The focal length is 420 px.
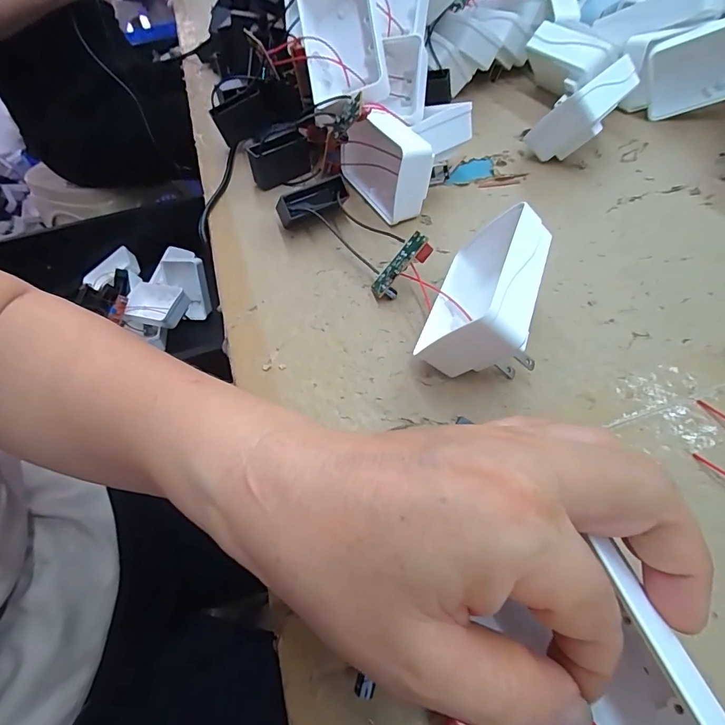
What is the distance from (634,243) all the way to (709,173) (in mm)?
110

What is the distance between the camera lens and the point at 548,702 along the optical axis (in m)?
0.11

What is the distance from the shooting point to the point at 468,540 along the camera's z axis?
0.09m

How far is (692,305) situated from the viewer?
9.40 inches

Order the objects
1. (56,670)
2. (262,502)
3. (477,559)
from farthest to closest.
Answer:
(56,670) → (262,502) → (477,559)

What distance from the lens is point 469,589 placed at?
0.304 ft

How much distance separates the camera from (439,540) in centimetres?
9.4

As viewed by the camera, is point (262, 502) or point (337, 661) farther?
point (337, 661)

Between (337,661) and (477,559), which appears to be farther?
(337,661)

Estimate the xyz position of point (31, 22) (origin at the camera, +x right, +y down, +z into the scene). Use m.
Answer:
(-0.591, -0.607, 0.742)

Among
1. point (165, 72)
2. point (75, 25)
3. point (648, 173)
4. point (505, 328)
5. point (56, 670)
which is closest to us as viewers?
point (505, 328)

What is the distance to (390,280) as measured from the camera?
25.4 centimetres

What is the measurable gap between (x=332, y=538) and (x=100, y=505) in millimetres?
259

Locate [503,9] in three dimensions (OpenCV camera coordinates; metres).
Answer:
(0.138, -0.344, 0.404)

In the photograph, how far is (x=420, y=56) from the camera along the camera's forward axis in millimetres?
317

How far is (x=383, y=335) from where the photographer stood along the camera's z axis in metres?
0.24

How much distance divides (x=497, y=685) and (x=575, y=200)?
0.31 metres

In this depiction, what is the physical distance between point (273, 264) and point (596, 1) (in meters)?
0.43

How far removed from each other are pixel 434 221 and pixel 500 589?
0.27 metres

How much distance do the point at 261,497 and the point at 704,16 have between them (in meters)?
0.51

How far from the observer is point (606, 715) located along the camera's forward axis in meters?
0.12

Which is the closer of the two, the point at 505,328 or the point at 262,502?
the point at 262,502

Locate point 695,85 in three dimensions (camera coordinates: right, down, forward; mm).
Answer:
(286, -238, 357)
